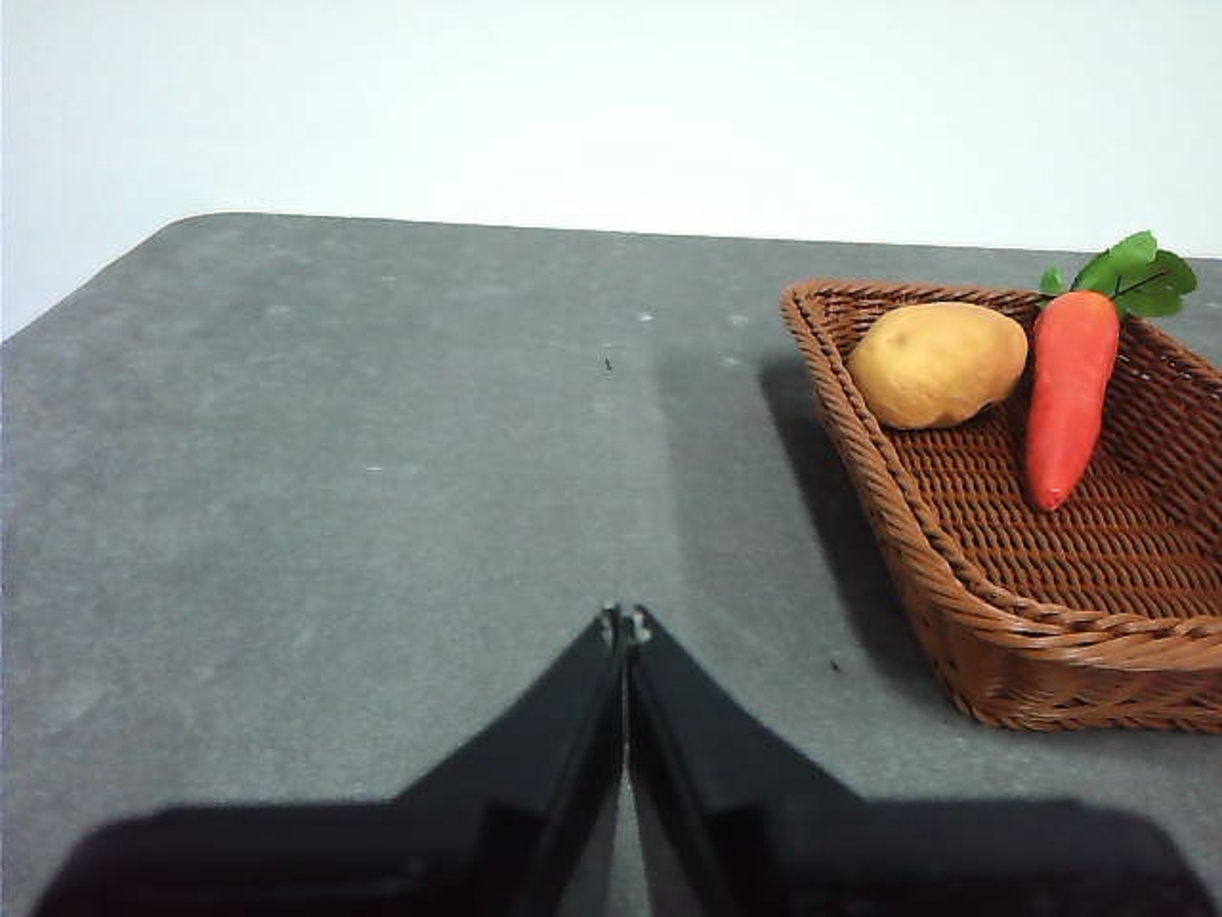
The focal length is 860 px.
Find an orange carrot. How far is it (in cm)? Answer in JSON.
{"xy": [1066, 392], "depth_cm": 40.5}
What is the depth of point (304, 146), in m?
0.696
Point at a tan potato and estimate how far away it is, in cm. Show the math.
Location: (938, 363)
Edge pixels: (933, 302), (943, 426)
Size in the image = √((943 − 933)² + (426 − 302)²) = 124 px
Real size ≈ 6.2 cm
Depth = focal length × real size ÷ size in the image = 860 × 6.2 ÷ 124 = 43.0 cm
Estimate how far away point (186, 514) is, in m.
0.356
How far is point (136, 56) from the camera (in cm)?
65.6
